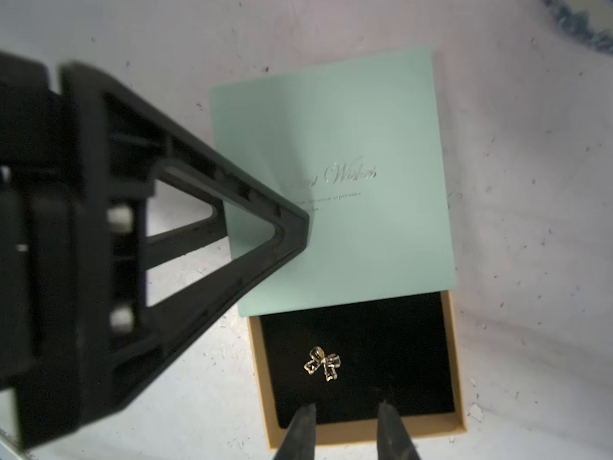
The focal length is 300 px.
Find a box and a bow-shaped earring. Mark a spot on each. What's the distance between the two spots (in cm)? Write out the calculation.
Box: pixel (391, 338), depth ≈ 15.3 cm
Bow-shaped earring: pixel (329, 361), depth ≈ 15.5 cm
Difference across the image ≈ 3.4 cm
Depth difference = 15.5 - 15.3 = 0.2 cm
Straight-line distance = sqrt(difference across the image^2 + depth difference^2) = sqrt(3.4^2 + 0.2^2) = 3.4 cm
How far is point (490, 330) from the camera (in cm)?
15.5
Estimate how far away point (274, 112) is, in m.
0.126
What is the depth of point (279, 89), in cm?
12.5
